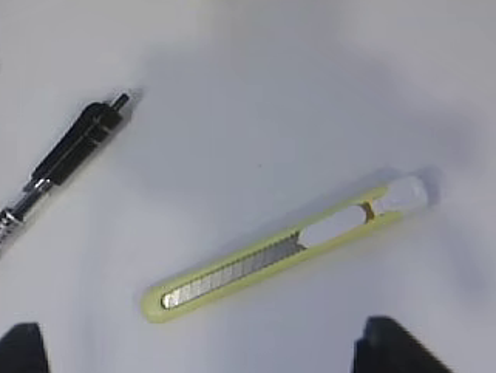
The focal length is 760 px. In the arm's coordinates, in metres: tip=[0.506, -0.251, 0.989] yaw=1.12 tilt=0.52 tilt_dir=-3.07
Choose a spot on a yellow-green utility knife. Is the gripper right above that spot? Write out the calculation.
Yellow-green utility knife: at (382, 205)
Spot straight below the gripper: (314, 253)
Offset right in the picture ≈ 0.027 m
Offset up in the picture ≈ 0.020 m
Picture right, in the arm's axes = (cos(yaw), sin(yaw)) = (cos(1.12), sin(1.12)) = (0.436, 0.900)
Picture up, in the arm's axes = (-sin(yaw), cos(yaw)) = (-0.900, 0.436)
Move = offset right × picture right + offset up × picture up = 0.027 × (0.436, 0.900) + 0.020 × (-0.900, 0.436) = (-0.006, 0.033) m
Target = tip + move = (0.506, -0.251) + (-0.006, 0.033) = (0.500, -0.218) m
Length of the move = √((-0.006)² + 0.033²) = 0.034 m
Lined up (within 0.02 m)? 0.034 ≥ 0.02, so no
